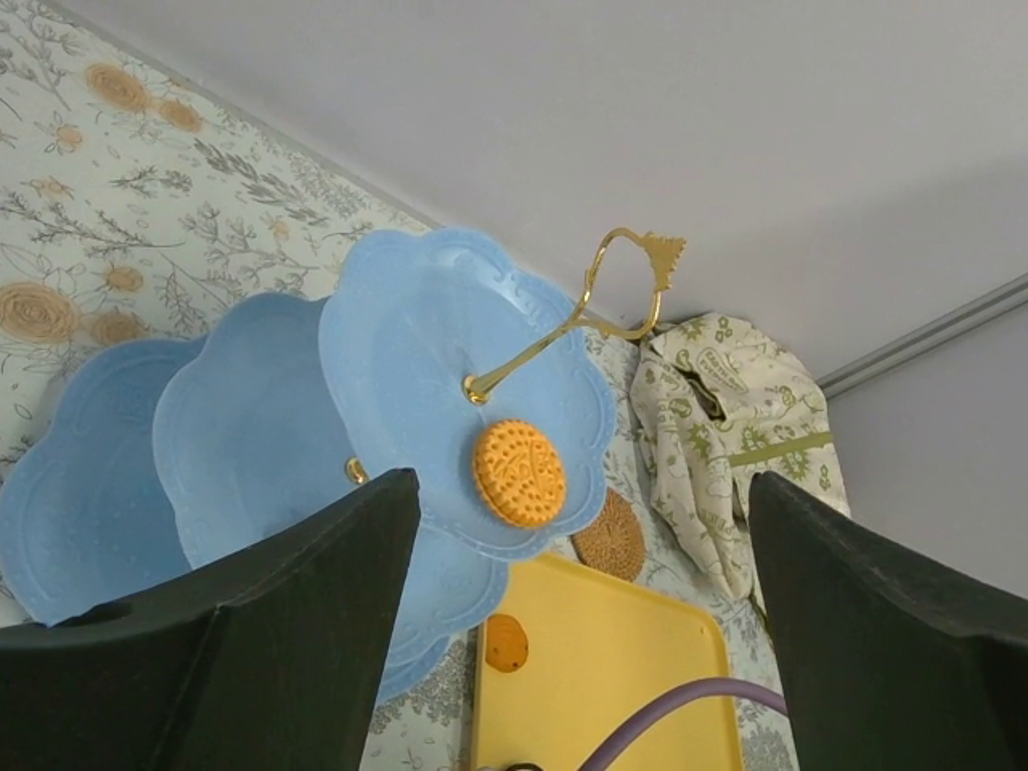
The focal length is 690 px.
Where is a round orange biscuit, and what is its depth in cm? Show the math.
Position in the image: (518, 465)
Edge pixels: (501, 421), (536, 525)
Size in the image = sqrt((536 - 501)**2 + (525 - 421)**2) = 110 px
True size ~ 4.7 cm
Depth = focal length * true size / size in the image = 690 * 4.7 / 110 = 29.5 cm
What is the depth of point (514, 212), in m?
0.710
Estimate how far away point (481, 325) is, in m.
0.327
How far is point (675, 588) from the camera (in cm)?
69.9
